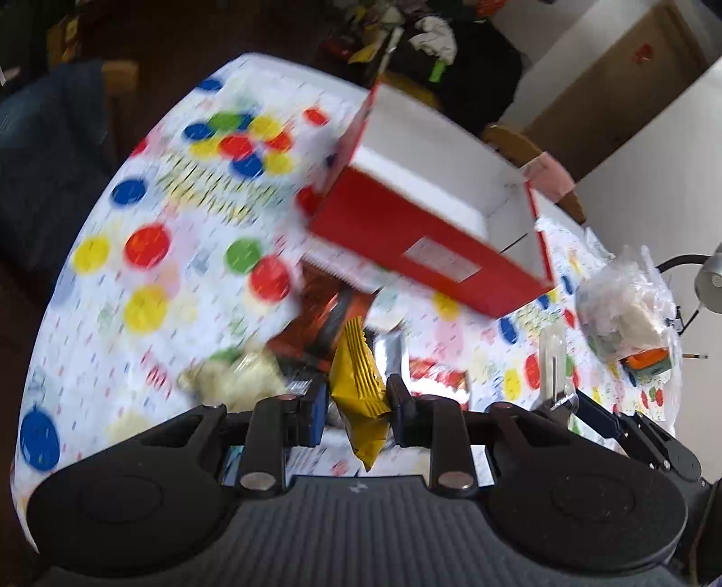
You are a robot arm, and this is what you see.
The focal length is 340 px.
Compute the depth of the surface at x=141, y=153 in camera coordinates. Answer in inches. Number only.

12.0

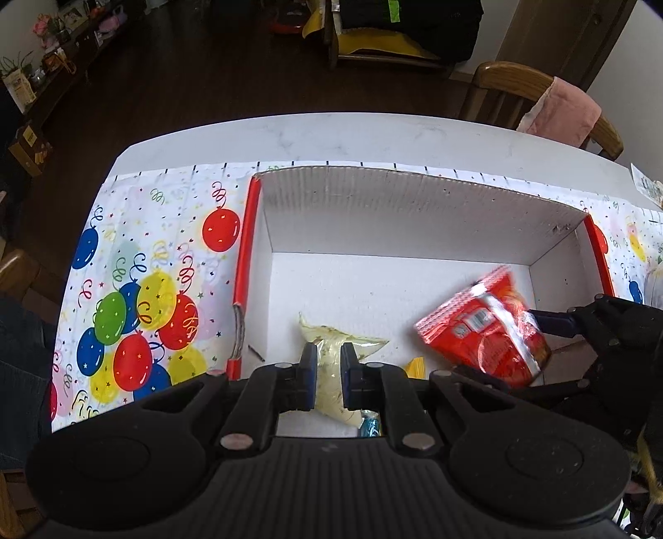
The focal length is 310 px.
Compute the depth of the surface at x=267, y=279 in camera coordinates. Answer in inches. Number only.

9.8

